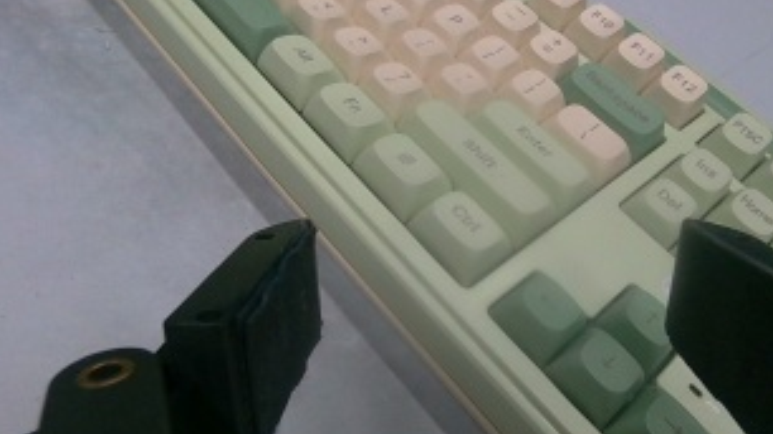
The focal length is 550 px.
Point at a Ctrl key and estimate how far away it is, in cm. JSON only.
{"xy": [453, 228], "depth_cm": 13.7}
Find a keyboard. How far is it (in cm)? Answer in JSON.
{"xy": [493, 140], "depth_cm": 16.2}
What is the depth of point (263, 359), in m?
0.072
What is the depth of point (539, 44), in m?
0.186
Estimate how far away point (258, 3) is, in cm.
16.9
